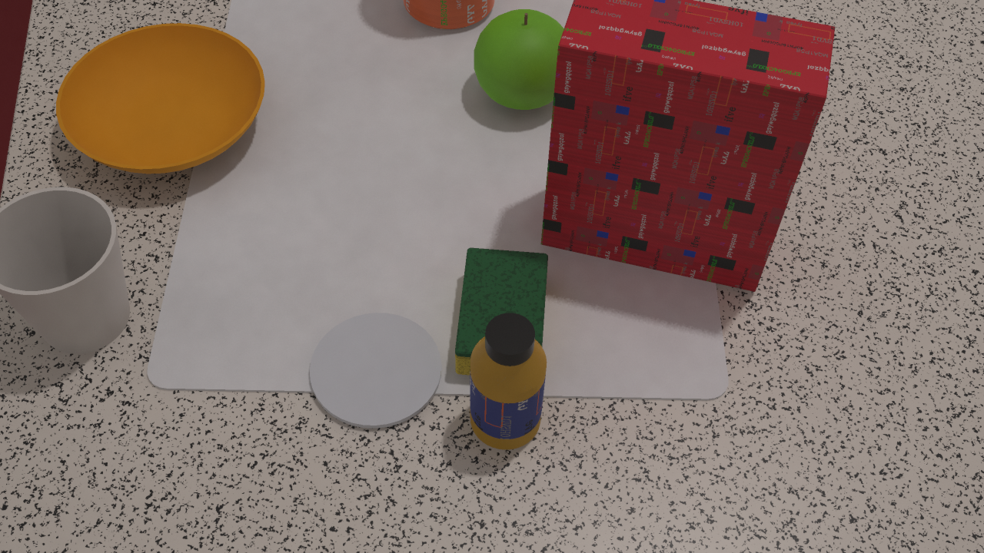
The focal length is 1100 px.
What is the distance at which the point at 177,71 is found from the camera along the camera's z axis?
0.92 metres

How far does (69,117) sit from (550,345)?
1.376ft

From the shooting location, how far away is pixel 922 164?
89.0cm

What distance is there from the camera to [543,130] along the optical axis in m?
0.90

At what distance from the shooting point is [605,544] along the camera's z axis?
69.5 centimetres

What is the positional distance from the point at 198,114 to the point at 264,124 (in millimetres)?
55

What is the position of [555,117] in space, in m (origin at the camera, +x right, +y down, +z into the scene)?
(0.042, -0.104, 0.720)

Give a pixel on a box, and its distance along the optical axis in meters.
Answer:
(680, 134), 0.702 meters

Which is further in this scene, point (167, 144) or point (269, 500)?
point (167, 144)

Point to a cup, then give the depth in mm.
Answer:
[55, 256], 777 mm

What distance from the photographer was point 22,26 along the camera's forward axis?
2.01 m

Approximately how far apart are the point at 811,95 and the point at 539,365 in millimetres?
229

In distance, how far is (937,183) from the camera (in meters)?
0.88

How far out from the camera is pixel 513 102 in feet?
2.89

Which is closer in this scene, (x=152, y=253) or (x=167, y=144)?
(x=152, y=253)

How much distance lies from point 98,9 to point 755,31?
603 mm

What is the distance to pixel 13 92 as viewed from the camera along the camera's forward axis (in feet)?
6.26

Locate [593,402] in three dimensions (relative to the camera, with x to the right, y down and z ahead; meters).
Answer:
(0.069, 0.086, 0.756)

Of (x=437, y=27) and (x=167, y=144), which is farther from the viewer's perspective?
(x=437, y=27)
